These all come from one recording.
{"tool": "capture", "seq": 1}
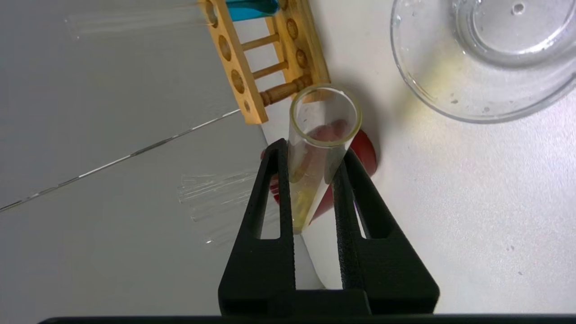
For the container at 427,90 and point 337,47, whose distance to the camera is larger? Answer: point 337,47
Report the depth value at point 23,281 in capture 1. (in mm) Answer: 371 millimeters
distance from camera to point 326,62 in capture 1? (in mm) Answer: 281 millimeters
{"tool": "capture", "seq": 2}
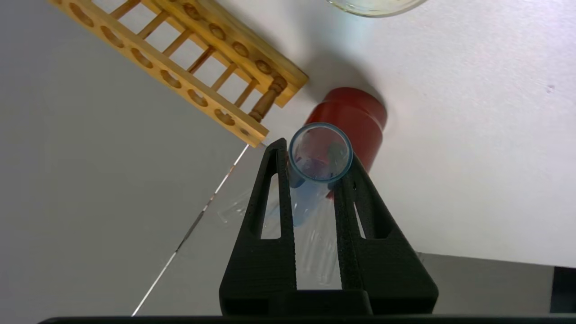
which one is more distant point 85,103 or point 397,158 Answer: point 85,103
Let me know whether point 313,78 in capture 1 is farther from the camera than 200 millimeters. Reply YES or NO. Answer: YES
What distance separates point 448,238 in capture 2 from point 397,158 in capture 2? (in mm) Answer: 204 millimeters
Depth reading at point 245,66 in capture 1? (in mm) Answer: 244 millimeters
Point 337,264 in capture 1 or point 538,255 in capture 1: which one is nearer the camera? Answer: point 538,255 in capture 1
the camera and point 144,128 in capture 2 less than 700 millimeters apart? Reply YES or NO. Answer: YES
